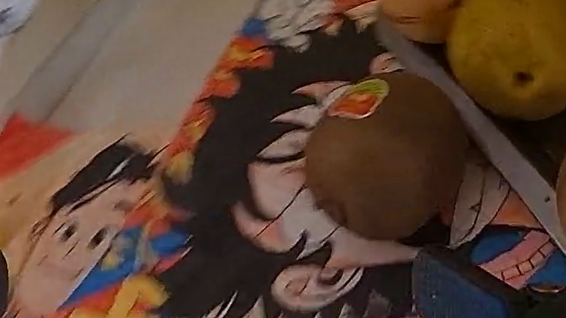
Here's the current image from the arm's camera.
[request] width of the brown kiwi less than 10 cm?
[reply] yes
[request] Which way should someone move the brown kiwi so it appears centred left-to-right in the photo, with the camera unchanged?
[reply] left
